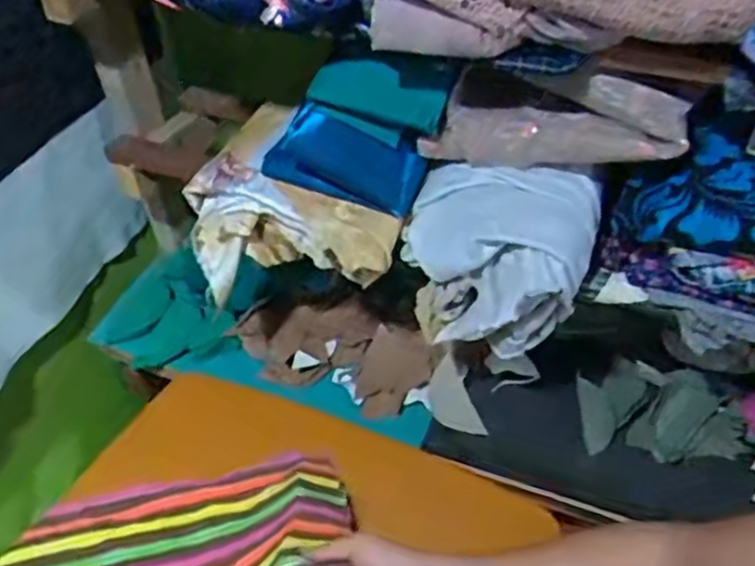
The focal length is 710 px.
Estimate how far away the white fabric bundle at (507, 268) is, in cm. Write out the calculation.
Opposite edges: (399, 253), (591, 253)
Physical span ≈ 19.3 cm
Span in pixels = 591 - 399 = 192 px
Distance from the camera = focal length * physical span / span in pixels = 710 * 19.3 / 192 = 71.4 cm
